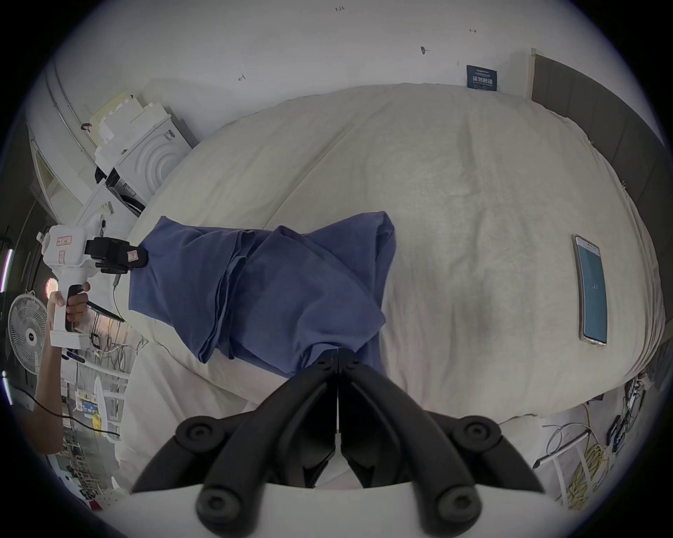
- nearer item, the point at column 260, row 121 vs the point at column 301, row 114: the point at column 301, row 114
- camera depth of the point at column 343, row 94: 61.3 cm
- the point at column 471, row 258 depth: 19.6 cm
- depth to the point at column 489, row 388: 13.3 cm
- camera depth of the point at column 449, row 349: 16.3 cm
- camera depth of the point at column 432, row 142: 30.2 cm
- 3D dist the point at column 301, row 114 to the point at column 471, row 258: 70.3 cm
